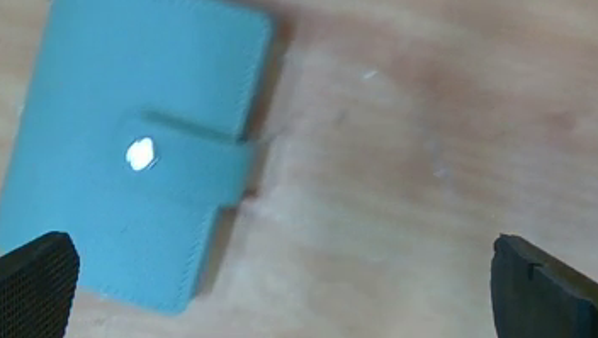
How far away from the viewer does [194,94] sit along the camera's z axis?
237 mm

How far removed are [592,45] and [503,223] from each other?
2.52 inches

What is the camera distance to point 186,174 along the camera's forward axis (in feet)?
0.782

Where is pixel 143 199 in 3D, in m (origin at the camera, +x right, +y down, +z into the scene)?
(-0.051, 0.010, 0.243)

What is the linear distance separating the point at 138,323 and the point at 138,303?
0.84 inches

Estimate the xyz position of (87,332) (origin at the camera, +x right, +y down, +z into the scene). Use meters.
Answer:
(-0.077, 0.059, 0.268)

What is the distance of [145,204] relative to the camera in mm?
243

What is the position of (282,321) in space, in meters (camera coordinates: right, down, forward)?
(-0.005, 0.053, 0.256)

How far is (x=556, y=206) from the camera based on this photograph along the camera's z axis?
237 millimetres

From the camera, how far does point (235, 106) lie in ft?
0.773

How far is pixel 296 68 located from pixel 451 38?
5.2 centimetres

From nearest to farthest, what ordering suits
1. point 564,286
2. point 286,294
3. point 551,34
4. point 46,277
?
point 564,286 < point 46,277 < point 551,34 < point 286,294

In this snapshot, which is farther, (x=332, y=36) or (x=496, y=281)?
(x=332, y=36)

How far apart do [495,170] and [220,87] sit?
0.094 m

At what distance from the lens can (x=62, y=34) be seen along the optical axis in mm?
244

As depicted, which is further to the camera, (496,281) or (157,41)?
(157,41)

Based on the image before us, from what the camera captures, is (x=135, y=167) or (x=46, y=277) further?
(x=135, y=167)

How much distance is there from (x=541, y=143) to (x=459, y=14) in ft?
0.163

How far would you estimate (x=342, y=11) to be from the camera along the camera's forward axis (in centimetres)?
24.3

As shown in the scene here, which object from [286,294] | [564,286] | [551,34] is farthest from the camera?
[286,294]

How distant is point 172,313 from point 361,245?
0.236 ft

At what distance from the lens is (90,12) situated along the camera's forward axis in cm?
24.1

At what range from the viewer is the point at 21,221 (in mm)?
250
